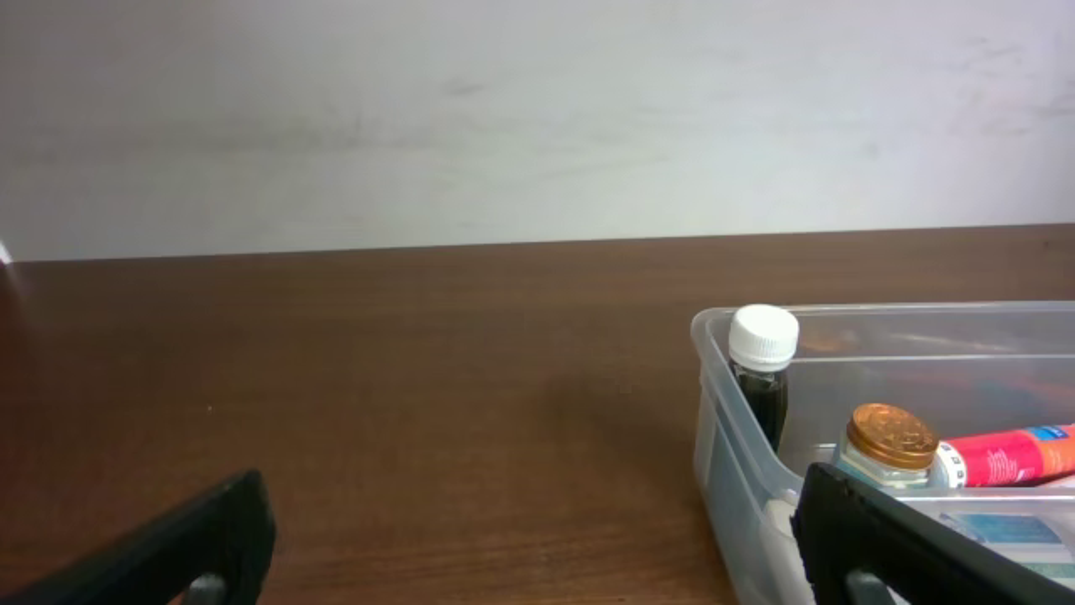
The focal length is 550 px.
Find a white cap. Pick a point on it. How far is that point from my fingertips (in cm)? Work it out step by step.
Where the fingertips would meet: at (533, 497), depth ≈ 9.5 cm
White cap: at (763, 338), depth ≈ 25.1 cm
Forward = object depth − fingertip depth = 25.1 − 9.5 = 15.6 cm
Right of the fingertips ≈ 10.4 cm
Down from the fingertips ≈ -1.8 cm
Distance = √(forward² + right² + down²) = √(15.6² + 10.4² + (-1.8)²) = 18.8 cm
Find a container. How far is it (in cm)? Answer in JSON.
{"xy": [968, 363], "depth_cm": 31.0}
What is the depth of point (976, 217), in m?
0.657
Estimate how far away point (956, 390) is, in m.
0.318
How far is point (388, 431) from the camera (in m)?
0.363
